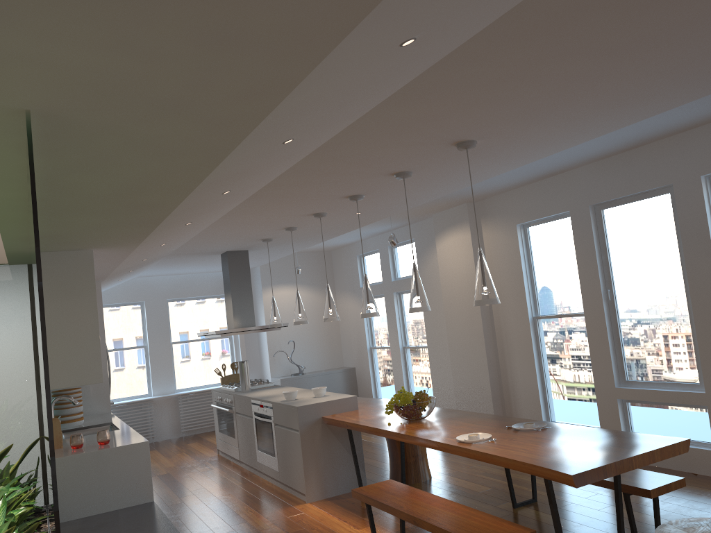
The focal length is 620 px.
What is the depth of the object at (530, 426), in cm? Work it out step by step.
Endpoints: (511, 426), (549, 426)
Actual span ≈ 25.3 cm
Span in pixels = 549 - 511 = 38 px
Depth = focal length * actual span / span in pixels = 620 * 25.3 / 38 = 412.8 cm
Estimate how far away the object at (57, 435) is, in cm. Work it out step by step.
Endpoints: (56, 416), (58, 449)
Actual span ≈ 25.1 cm
Span in pixels = sqrt((58 - 56)^2 + (449 - 416)^2) = 33 px
Depth = focal length * actual span / span in pixels = 620 * 25.1 / 33 = 471.6 cm
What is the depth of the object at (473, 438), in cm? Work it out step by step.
Endpoints: (456, 439), (492, 436)
Actual span ≈ 22.8 cm
Span in pixels = sqrt((492 - 456)^2 + (439 - 436)^2) = 36 px
Depth = focal length * actual span / span in pixels = 620 * 22.8 / 36 = 392.7 cm
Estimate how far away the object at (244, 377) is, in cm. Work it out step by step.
Endpoints: (243, 360), (246, 391)
Actual span ≈ 36.3 cm
Span in pixels = sqrt((246 - 243)^2 + (391 - 360)^2) = 31 px
Depth = focal length * actual span / span in pixels = 620 * 36.3 / 31 = 726.0 cm
